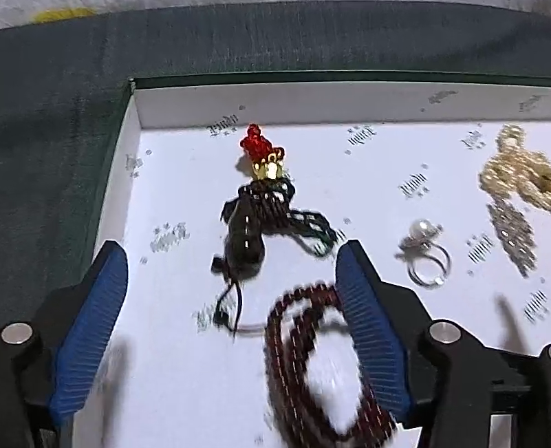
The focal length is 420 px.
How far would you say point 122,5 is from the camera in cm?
33.1

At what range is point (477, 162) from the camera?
0.223 metres

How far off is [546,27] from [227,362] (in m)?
0.445

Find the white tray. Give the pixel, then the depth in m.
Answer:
(122,140), 0.189 m

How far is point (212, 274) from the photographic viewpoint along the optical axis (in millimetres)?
179

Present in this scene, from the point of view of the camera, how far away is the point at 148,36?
0.982 feet

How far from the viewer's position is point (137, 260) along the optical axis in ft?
0.590

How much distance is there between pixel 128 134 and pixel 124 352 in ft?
0.344

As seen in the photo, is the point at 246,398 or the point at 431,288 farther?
the point at 431,288

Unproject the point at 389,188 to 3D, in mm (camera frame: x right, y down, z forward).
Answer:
(58, -17, 209)

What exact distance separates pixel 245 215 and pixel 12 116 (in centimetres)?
18.4

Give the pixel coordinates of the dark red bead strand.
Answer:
(299, 359)

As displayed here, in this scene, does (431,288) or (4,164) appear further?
(4,164)

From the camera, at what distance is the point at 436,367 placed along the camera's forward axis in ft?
0.257

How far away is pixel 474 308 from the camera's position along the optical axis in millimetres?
174

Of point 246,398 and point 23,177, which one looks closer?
point 246,398

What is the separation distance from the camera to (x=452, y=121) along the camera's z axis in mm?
238

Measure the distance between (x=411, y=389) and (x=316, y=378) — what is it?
0.285ft

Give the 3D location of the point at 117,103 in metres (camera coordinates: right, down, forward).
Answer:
(-0.077, -0.057, 0.190)
